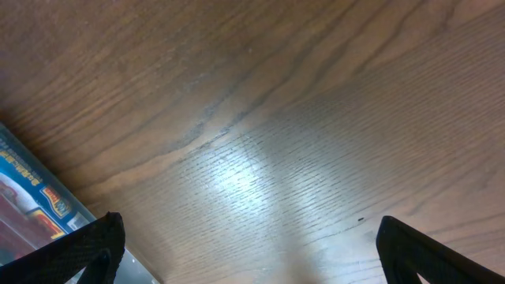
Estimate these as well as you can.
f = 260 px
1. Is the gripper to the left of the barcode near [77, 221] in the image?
no
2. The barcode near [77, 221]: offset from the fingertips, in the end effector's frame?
0.175 m to the left / 0.109 m down / 0.126 m forward
